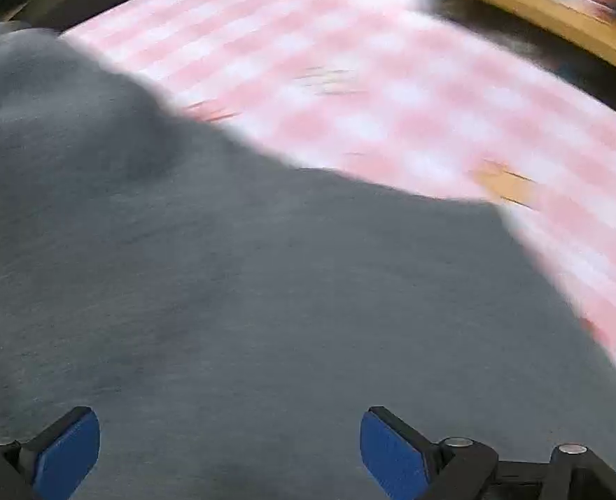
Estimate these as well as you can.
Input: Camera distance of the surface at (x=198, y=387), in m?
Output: I'd estimate 0.200 meters.
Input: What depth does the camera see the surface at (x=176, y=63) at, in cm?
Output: Roughly 37.2 centimeters from the viewpoint.
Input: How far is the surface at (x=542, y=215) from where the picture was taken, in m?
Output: The camera is 0.277 meters from the surface at (x=542, y=215).
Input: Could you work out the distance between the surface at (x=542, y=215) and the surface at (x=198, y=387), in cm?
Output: Roughly 20.7 centimeters.
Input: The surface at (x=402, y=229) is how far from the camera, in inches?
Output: That's 8.8 inches.
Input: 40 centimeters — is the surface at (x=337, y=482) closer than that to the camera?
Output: Yep.
